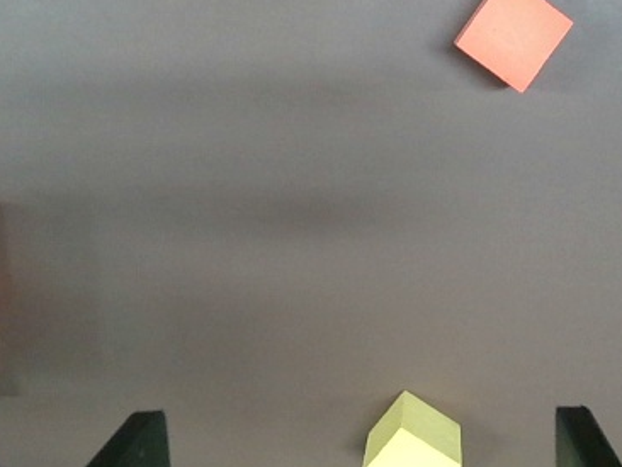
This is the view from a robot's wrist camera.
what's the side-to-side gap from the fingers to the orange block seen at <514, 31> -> right: 90 mm
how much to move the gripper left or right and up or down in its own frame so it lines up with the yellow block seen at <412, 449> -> right: 19 mm and down: 210 mm
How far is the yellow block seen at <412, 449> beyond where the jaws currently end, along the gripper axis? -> ~364 mm
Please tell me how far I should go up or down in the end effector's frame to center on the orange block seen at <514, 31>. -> up: 129 mm
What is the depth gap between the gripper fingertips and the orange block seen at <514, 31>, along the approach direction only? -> ~320 mm
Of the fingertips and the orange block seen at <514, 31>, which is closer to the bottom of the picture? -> the fingertips
